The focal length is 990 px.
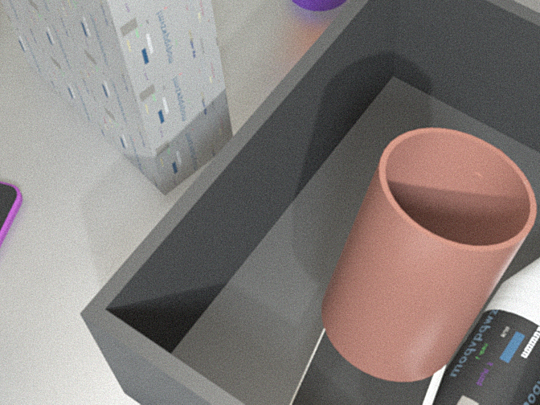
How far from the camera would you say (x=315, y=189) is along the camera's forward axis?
663 millimetres

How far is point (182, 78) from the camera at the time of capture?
594 mm

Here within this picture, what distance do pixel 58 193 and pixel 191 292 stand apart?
14.5 centimetres

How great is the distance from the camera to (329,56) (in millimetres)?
583

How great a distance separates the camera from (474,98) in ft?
2.186

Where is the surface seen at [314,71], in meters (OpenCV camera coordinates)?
(0.026, -0.077, 0.575)

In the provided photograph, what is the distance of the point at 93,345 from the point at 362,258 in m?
0.218

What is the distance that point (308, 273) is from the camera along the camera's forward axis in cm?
63.2

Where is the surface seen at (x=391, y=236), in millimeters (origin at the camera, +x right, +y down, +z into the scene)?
(56, 16, 452)

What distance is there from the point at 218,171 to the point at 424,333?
0.142m

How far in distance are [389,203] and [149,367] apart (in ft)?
0.490

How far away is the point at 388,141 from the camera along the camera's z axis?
2.228 feet

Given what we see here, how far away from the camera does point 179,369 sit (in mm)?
481

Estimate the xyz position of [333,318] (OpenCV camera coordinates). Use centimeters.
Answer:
(3.3, 6.1, 51.8)

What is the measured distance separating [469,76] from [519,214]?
0.198m

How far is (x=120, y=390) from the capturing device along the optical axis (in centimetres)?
60.3

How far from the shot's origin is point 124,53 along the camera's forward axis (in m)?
0.539

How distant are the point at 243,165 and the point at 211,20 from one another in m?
0.090
